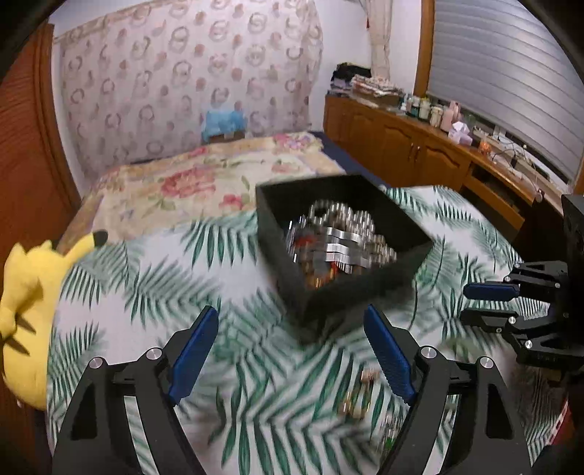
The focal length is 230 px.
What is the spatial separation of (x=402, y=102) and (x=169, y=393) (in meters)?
2.009

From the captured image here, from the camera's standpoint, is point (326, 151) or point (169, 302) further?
point (326, 151)

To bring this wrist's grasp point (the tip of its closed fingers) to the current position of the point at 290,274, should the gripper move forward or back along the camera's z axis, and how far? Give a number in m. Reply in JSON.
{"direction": "forward", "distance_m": 0.031}

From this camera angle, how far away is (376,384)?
0.140m

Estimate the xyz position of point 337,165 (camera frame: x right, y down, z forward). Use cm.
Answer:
(22.8, -41.9, 105.8)

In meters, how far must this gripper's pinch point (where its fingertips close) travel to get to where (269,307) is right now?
0.060

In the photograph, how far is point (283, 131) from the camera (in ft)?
6.188

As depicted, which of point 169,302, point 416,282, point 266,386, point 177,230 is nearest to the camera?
point 266,386

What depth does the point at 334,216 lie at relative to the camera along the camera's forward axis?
239 mm

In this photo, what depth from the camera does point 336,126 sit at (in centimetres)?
184.1

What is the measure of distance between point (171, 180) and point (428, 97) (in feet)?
6.481

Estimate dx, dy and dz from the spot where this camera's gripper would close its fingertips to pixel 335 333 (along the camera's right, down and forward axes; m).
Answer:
(0.036, 0.034, 0.041)

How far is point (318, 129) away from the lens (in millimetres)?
2029

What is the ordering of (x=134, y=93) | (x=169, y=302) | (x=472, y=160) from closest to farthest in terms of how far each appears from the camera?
(x=169, y=302)
(x=472, y=160)
(x=134, y=93)

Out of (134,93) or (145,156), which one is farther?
(145,156)

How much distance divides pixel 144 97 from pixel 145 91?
5.1 centimetres

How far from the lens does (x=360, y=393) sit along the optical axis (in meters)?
0.136

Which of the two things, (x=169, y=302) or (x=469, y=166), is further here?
(x=469, y=166)

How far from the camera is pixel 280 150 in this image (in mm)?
1157

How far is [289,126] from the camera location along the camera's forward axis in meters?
1.866

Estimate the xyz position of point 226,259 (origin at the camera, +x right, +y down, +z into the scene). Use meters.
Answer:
(-0.065, 0.011, 0.219)

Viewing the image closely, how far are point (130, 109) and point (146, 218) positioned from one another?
1.351 metres

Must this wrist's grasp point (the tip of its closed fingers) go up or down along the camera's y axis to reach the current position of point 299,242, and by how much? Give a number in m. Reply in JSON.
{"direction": "up", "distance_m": 0.041}

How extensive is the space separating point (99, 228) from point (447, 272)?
982 millimetres

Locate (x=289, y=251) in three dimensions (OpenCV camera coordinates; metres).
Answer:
(-0.002, 0.002, 0.152)

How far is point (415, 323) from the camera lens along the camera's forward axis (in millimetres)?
176

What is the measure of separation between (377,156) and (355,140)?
0.294 m
